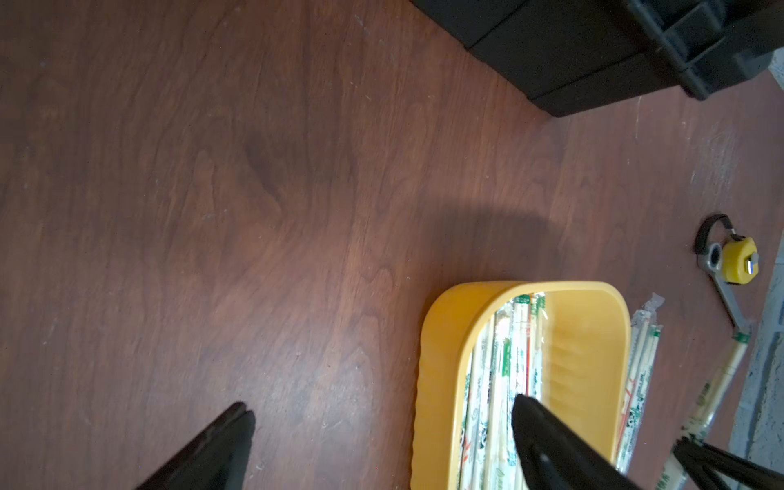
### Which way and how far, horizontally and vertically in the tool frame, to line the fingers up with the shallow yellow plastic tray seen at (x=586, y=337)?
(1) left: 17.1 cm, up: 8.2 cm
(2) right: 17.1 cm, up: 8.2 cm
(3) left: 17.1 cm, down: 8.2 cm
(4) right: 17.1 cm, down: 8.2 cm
4

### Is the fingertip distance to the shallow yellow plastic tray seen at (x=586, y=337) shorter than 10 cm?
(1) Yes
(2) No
2

